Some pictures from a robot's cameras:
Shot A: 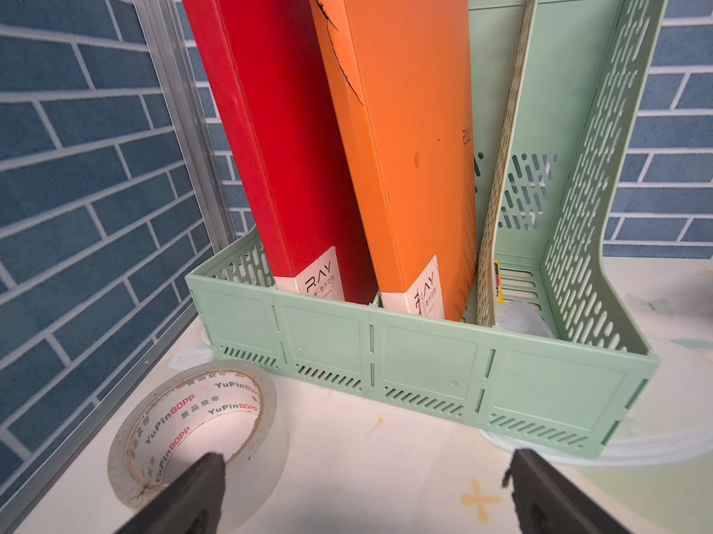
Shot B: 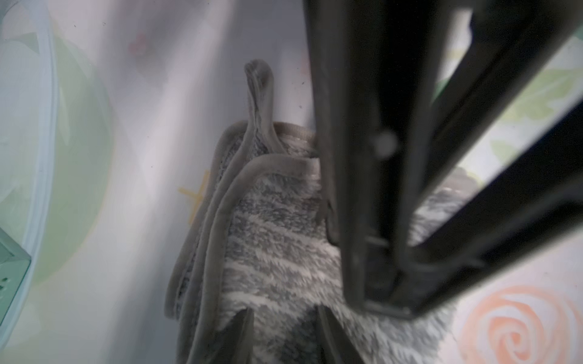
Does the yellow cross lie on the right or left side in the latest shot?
Left.
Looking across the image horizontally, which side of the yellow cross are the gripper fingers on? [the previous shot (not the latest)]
Left.
